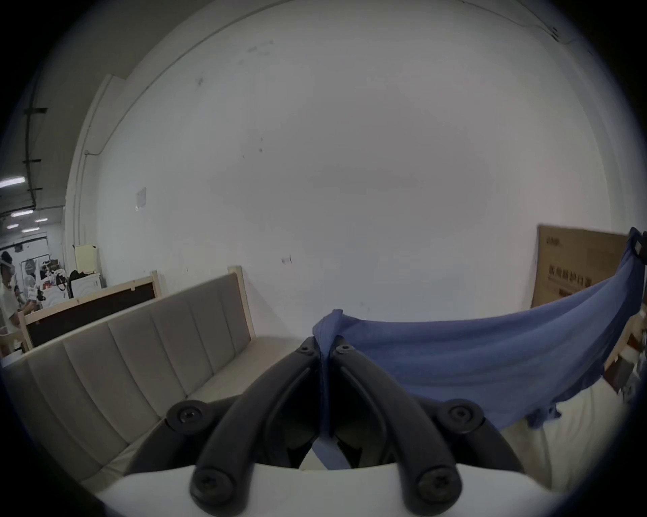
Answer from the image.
Query: Give the depth of the point at column 208, row 371 relative to the camera.
Result: 57.2 cm.
Query: what depth is the point at column 197, row 256 at
Result: 96.7 cm.
Query: Is the point at column 220, row 159 in front of the point at column 269, row 388, as seen from the camera?
Result: No.
Query: Report the point-to-point distance between the point at column 446, row 210 and the point at column 288, row 103.
Result: 86.9 cm.
